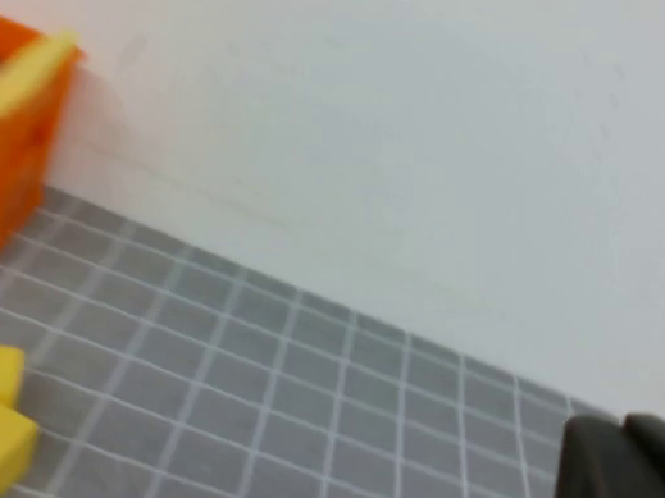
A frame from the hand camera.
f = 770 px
Does the point at x=27, y=206 sit beyond the 90 centimetres mark from the camera?
no
How far is the point at x=221, y=493 from me, looking through this camera? A rough figure will do. Say it as you would aloud.
forty-four centimetres
Looking at this photo, is the point at x=255, y=471 farther from the camera than the point at x=394, y=374?
no
Say how far the point at x=369, y=327 is from the point at x=27, y=206. A rough figure will do. Say it as you would aloud.
twenty-eight centimetres
From this vantage point, how far off is the point at x=369, y=327? A rough figure will do. Say it as you would aloud.
sixty-three centimetres
Find the distance between the point at x=637, y=27 and the point at x=221, y=493. A rough figure will do. Say it as you would aloud.
thirty-nine centimetres
